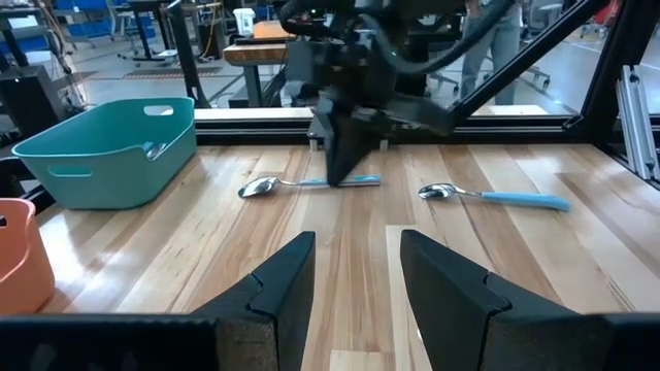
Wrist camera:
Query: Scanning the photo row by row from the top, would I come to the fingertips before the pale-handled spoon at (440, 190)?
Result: No.
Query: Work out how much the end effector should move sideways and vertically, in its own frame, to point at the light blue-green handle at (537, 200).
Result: Move the gripper 21.2 cm to the right and 8.0 cm down.
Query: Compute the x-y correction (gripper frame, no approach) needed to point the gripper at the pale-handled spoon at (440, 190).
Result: In the tool frame, pointing the fingers straight at the pale-handled spoon at (440, 190) calls for a shift of 11.5 cm to the right and 7.9 cm down.
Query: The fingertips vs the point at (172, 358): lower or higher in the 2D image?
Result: The fingertips are higher in the 2D image.
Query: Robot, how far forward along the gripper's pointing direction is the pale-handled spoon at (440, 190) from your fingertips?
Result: 26.9 cm forward.
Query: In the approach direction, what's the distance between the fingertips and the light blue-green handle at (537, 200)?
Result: Around 23.8 cm forward.
